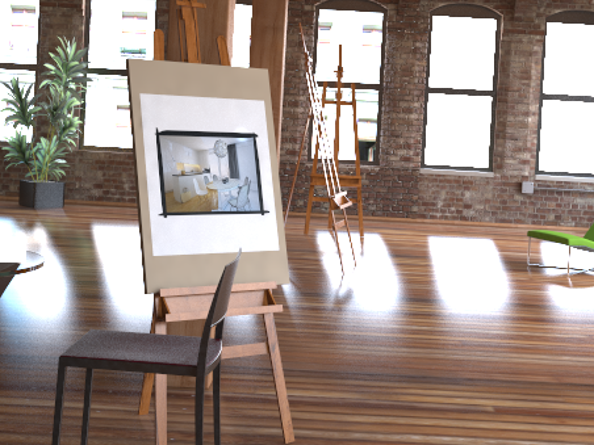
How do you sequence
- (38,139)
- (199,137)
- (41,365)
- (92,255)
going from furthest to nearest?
1. (38,139)
2. (92,255)
3. (41,365)
4. (199,137)

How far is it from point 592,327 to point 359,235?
206 inches

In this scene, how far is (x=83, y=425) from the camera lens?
353 cm

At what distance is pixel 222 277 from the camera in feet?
10.2

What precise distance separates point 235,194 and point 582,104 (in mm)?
10750

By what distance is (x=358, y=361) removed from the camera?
657cm

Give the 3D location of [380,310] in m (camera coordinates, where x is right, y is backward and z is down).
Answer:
(0.59, -8.24, 0.62)

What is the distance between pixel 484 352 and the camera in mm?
6970

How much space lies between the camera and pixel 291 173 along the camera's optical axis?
49.0 ft

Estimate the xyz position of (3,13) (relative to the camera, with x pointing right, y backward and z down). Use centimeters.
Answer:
(-377, -1510, -269)

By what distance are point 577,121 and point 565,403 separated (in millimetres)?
9588

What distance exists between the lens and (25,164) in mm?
15101

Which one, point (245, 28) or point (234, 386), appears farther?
point (245, 28)

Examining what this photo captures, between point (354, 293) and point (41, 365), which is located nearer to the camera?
point (41, 365)

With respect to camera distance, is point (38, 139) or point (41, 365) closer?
point (41, 365)

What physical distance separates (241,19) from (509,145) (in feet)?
12.5

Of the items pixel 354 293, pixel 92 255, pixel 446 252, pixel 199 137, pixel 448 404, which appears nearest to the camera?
pixel 199 137

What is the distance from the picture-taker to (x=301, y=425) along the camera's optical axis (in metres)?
5.23

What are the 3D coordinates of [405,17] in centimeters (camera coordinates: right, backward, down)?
(138, -1464, -261)

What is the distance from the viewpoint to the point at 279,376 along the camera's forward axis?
16.3ft

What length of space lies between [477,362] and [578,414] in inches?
43.5

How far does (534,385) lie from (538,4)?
9.30 metres

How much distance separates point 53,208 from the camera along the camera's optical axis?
1434 centimetres
